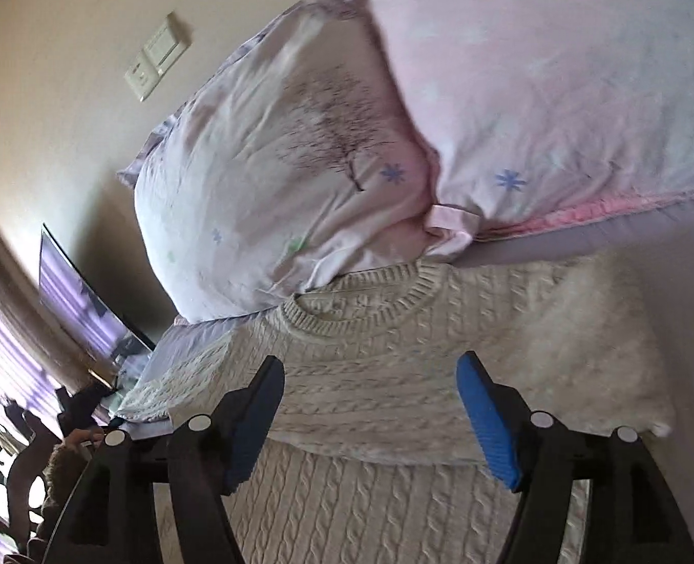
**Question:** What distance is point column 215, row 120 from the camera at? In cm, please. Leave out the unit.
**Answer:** 30.8

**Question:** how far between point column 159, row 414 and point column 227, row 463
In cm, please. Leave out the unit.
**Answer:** 45.4

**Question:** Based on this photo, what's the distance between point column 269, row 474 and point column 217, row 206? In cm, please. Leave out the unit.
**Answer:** 29.4

